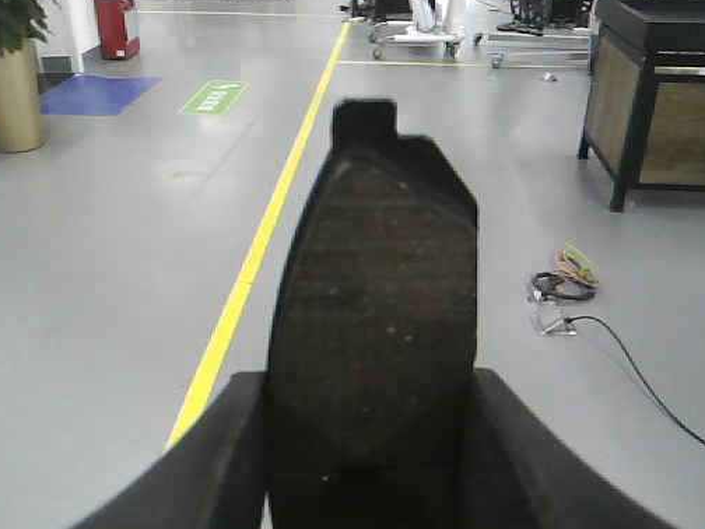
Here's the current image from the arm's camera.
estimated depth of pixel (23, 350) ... 1915mm
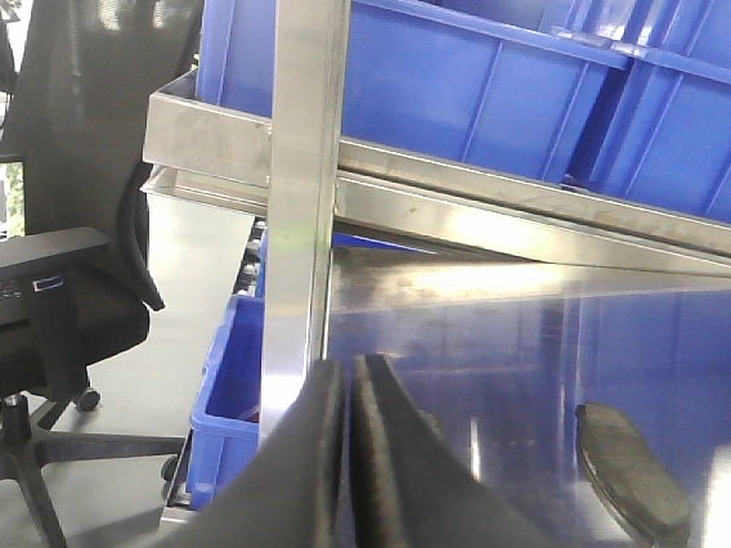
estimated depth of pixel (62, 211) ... 1109mm
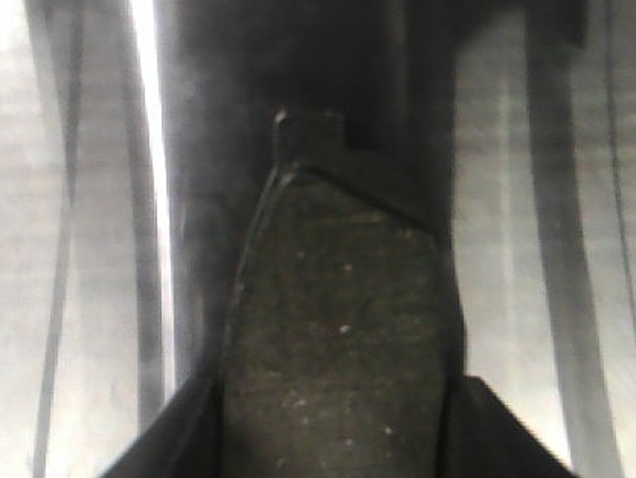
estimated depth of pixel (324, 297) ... 108mm
